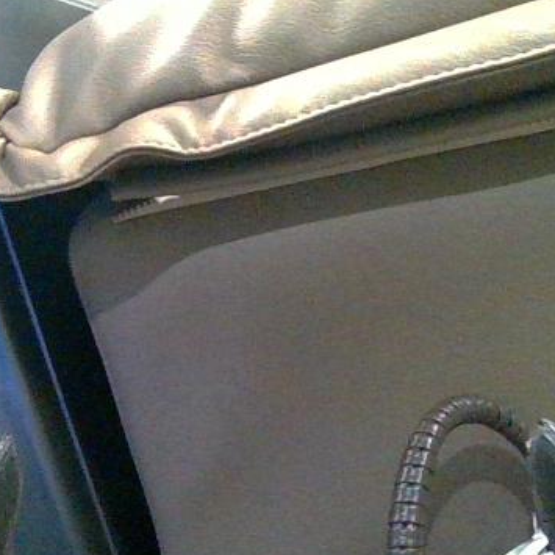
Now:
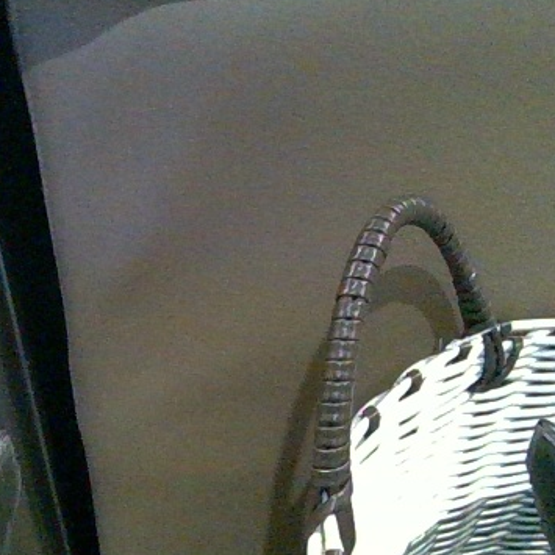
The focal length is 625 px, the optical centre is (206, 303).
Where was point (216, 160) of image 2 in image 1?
[271, 373]
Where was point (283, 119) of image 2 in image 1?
[328, 330]
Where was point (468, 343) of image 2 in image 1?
out of view
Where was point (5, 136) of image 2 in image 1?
[82, 370]
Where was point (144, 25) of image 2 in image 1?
[188, 269]
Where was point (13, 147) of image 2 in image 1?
[90, 377]
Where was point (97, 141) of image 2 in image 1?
[161, 369]
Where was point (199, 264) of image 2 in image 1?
[271, 468]
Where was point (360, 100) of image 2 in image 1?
[398, 304]
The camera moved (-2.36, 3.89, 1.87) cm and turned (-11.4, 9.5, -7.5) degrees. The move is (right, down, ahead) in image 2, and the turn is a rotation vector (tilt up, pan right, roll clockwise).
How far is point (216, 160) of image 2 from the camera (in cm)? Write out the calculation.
Match in image 1: (271, 373)
Lens distortion: small
With the camera's turn undone = (271, 373) rotated by (11.4, -9.5, 7.5) degrees = (166, 249)
Shift in y = 249 - 160 = 89 px
Pixels from centre = 249 - 303 = -54 px
Depth = (focal length * move down - pixels from centre * move ahead) / shift = (625 * 3.89 - (-54) * 1.87) / 89 = (2431.25 - (-100.98)) / 89 = 2532.23 / 89 = 28.5 cm
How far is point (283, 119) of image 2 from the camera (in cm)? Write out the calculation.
Match in image 1: (328, 330)
Lens distortion: small
With the camera's turn undone = (328, 330) rotated by (11.4, -9.5, 7.5) degrees = (227, 214)
Shift in y = 214 - 119 = 95 px
Pixels from centre = 214 - 303 = -89 px
Depth = (focal length * move down - pixels from centre * move ahead) / shift = (625 * 3.89 - (-89) * 1.87) / 95 = (2431.25 - (-166.43)) / 95 = 2597.68 / 95 = 27.3 cm
